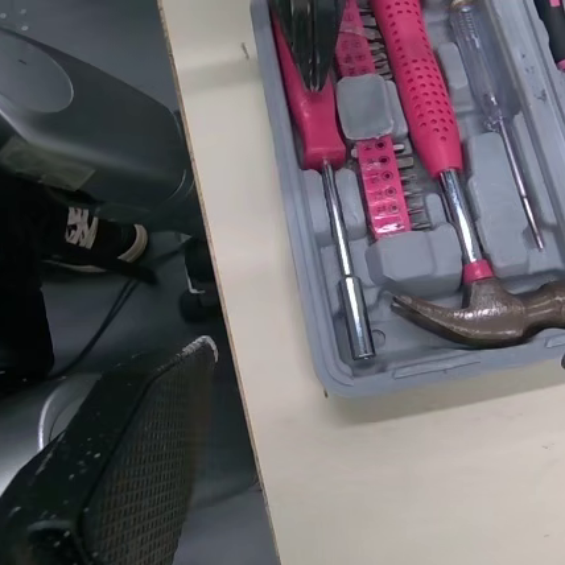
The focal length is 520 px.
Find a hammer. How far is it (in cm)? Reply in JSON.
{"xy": [495, 317], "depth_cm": 20.2}
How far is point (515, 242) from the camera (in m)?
0.212
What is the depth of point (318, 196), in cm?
21.8
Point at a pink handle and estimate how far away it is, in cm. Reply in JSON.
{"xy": [423, 91], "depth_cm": 22.6}
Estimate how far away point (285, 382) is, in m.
0.211
